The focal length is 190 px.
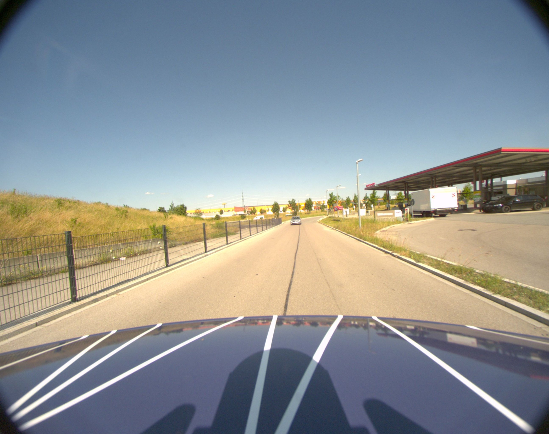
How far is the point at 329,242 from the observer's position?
38.0 ft

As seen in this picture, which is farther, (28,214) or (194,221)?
(194,221)

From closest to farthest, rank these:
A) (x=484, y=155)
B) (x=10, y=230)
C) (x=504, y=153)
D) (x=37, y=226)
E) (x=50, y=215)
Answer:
(x=10, y=230)
(x=37, y=226)
(x=50, y=215)
(x=504, y=153)
(x=484, y=155)

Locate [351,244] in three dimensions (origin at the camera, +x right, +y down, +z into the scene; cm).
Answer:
(398, 135, 1011)

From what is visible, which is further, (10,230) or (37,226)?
(37,226)

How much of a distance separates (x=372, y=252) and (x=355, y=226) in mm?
7977

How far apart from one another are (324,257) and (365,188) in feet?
157

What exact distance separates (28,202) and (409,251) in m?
27.5

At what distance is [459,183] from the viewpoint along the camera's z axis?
3629 cm

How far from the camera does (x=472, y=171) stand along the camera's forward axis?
27.8 metres

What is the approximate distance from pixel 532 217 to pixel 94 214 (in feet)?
116

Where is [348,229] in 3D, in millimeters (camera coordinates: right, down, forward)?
(5491, 775, 14529)

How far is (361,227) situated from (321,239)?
124 inches

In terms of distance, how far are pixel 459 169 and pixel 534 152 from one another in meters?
7.57

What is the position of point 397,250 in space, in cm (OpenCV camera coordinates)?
(486, 124, 768)

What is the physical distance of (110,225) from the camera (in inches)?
651

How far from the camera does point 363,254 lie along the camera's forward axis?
7823 mm

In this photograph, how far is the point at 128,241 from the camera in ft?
47.0

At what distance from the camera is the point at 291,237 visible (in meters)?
15.2

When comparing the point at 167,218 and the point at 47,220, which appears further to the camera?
the point at 167,218

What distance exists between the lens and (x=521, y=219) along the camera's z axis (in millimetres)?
14681

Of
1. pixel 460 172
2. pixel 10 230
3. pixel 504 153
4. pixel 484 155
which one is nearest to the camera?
pixel 10 230

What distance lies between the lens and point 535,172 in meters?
25.0
